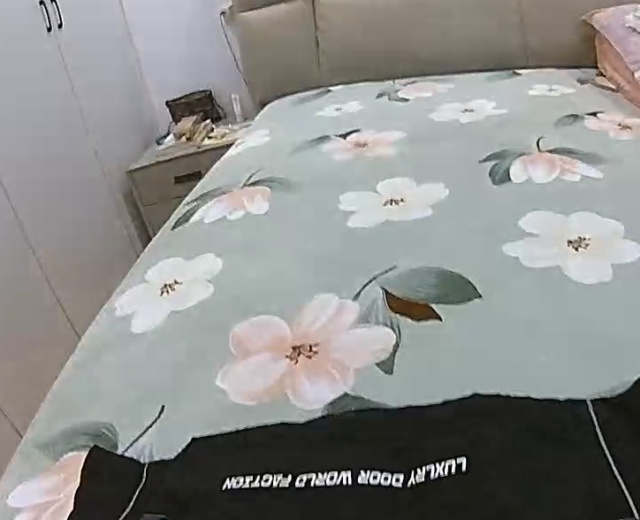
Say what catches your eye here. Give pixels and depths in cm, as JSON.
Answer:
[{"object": "bed", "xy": [487, 278], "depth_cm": 69.0}]

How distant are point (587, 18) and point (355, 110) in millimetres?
839

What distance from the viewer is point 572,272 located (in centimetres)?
66.3

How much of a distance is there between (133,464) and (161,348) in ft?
0.913

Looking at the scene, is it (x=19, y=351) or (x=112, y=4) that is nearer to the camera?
(x=19, y=351)

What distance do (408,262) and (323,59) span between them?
49.95 inches

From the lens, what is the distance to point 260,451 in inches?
15.71

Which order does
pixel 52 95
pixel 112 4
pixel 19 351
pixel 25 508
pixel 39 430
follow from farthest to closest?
pixel 112 4 > pixel 52 95 > pixel 19 351 > pixel 39 430 > pixel 25 508

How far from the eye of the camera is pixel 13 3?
1427 mm

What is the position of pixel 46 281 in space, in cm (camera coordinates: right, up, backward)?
(-86.9, -3.1, -157.3)

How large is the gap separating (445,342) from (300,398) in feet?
0.577

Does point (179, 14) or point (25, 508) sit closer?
point (25, 508)

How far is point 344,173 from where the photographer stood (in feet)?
3.654

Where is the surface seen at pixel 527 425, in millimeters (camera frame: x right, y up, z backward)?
(151, -118, -362)

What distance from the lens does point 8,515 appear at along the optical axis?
0.511m

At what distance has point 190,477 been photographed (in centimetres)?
41.1

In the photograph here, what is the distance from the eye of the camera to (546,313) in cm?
60.4

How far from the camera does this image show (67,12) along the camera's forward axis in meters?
1.702
